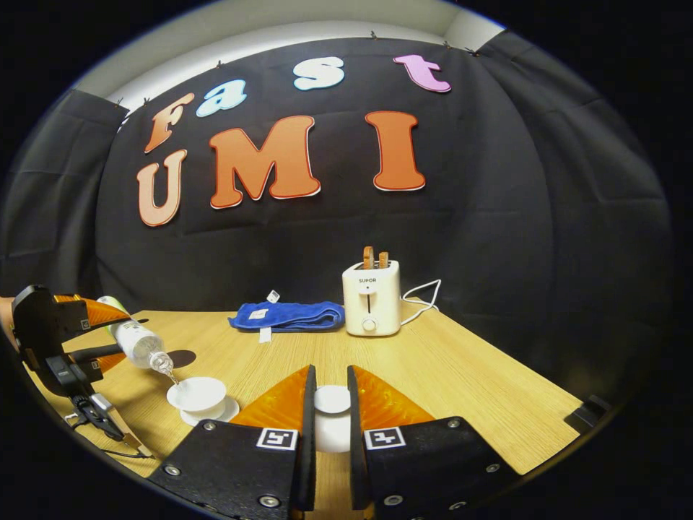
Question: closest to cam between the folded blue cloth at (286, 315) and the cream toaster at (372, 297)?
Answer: cream toaster

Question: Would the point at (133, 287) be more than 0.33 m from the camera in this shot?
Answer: yes

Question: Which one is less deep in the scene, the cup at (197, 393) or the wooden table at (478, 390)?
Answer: cup

